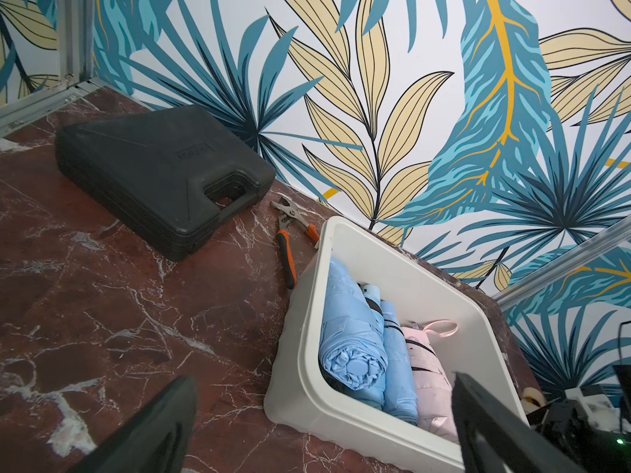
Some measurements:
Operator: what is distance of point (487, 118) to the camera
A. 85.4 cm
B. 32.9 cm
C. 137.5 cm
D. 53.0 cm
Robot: D
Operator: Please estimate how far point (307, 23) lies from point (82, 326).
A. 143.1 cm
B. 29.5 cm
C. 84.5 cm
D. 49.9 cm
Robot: D
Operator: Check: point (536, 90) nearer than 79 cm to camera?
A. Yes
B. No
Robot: A
